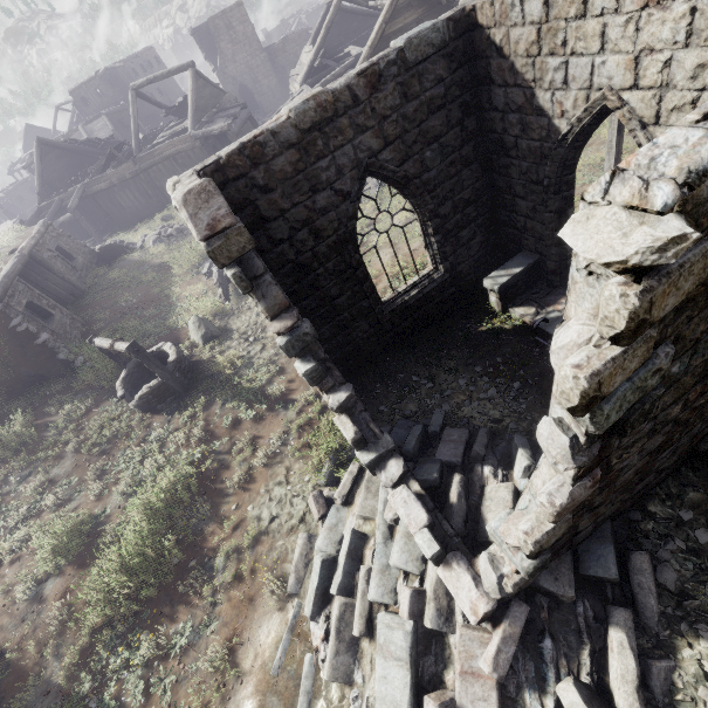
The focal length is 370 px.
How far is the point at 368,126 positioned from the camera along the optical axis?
6291mm

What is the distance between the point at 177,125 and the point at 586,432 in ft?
114

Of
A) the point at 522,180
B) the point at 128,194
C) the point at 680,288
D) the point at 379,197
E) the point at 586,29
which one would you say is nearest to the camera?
the point at 680,288

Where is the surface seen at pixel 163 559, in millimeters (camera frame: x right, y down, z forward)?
(-3543, 3828, 7116)

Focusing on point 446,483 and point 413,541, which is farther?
point 446,483

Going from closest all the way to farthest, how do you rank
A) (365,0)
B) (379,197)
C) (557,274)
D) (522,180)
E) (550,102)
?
1. (550,102)
2. (522,180)
3. (557,274)
4. (379,197)
5. (365,0)

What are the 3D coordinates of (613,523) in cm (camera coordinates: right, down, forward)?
(346, 225, 497)

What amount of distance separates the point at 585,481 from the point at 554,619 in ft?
7.28

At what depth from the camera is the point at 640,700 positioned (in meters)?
3.73

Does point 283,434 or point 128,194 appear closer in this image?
point 283,434

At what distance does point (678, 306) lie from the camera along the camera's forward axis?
2.28 m

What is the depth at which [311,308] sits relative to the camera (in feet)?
25.3

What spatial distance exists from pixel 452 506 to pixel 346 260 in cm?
483

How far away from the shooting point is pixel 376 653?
4781 millimetres

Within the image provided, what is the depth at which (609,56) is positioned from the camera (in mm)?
4704

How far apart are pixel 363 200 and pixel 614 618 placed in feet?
57.0

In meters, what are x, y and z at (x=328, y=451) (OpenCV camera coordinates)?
(-0.48, 1.84, 7.19)

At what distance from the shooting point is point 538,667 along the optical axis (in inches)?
163

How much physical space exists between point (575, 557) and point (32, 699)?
8.19 meters

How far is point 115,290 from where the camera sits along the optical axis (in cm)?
1625

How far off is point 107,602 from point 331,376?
5.52m

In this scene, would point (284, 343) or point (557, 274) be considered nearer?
point (284, 343)

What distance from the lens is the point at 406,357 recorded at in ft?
29.3
